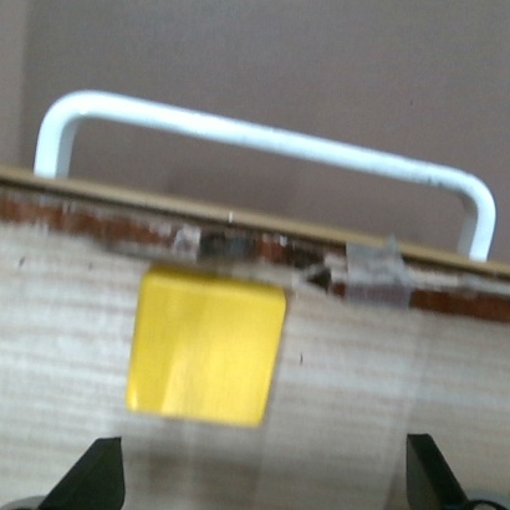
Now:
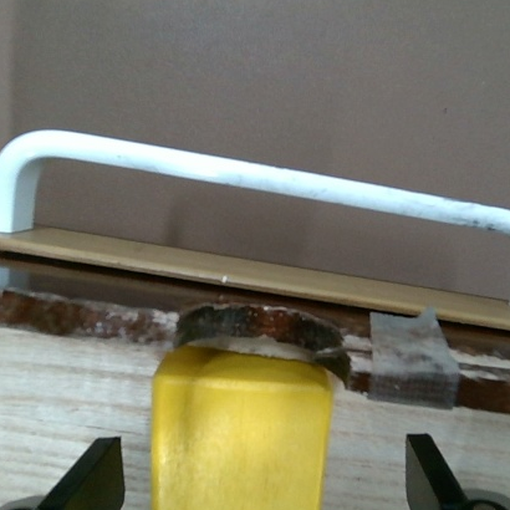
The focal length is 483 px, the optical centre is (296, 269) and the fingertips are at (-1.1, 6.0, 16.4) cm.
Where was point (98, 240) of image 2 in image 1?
[126, 187]
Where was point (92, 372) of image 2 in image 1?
[107, 308]
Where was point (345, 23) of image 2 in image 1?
[326, 22]
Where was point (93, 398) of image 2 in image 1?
[107, 331]
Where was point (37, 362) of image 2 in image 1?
[59, 299]
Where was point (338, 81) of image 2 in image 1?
[319, 73]
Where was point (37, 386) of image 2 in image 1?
[58, 319]
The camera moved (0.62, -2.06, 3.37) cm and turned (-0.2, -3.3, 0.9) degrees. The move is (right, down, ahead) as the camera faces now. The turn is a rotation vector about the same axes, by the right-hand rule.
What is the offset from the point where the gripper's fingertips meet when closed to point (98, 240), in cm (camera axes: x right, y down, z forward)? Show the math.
Same point in image 1: (126, 187)
Lens distortion: small
Without the rotation = (126, 187) rotated by (0.2, 3.3, -0.9) degrees = (155, 189)
Shift in x = 155 - 98 = 57 px
Pixels from centre = 155 - 296 = -141 px
Depth = (focal length × move right - pixels from centre × move ahead) / shift = (483 × 0.62 - (-141) × 3.37) / 57 = (299.46 - (-475.17)) / 57 = 774.63 / 57 = 13.6 cm
Right of the camera = (x - centre x) × depth / focal length = (98 - 296) × 13.6 / 483 = -5.6 cm
Down from the camera = (y - centre y) × depth / focal length = (240 - 269) × 13.6 / 483 = -0.8 cm
Offset = (right, down, depth) - fingertips = (-5.6, -0.8, 13.6) - (-1.1, 6.0, 16.4) = (-4.5, -6.8, -2.8) cm
If I closed now, would that point be between the fingertips? no
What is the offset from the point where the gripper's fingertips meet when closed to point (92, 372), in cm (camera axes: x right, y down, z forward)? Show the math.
Same point in image 1: (107, 308)
Lens distortion: small
Without the rotation = (107, 308) rotated by (0.2, 3.3, -0.9) degrees = (139, 308)
Shift in y = 308 - 372 = -64 px
Pixels from centre = 308 - 269 = 39 px
Depth = (focal length × move down - pixels from centre × move ahead) / shift = (483 × (-2.06) - 39 × 3.37) / (-64) = (-994.98 - 131.43) / (-64) = -1126.41 / (-64) = 17.6 cm
Right of the camera = (x - centre x) × depth / focal length = (92 - 296) × 17.6 / 483 = -7.4 cm
Down from the camera = (y - centre y) × depth / focal length = (372 - 269) × 17.6 / 483 = 3.8 cm
Offset = (right, down, depth) - fingertips = (-7.4, 3.8, 17.6) - (-1.1, 6.0, 16.4) = (-6.3, -2.2, 1.2) cm
If I closed now, would that point be between the fingertips? no
